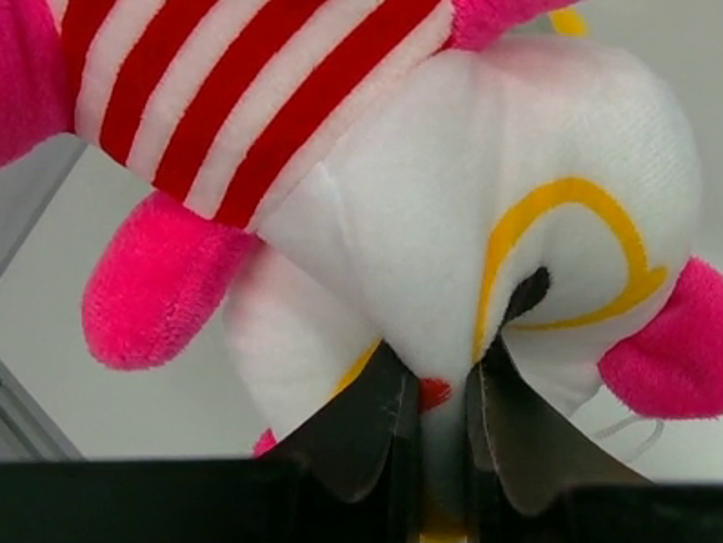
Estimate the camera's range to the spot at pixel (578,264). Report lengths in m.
0.126 meters
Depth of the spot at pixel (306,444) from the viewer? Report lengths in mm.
85 millimeters
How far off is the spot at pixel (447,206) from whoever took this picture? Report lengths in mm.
116 millimeters
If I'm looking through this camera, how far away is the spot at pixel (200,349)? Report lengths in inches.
25.0 inches
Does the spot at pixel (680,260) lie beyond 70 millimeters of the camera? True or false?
True
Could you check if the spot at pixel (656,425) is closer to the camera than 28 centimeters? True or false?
False
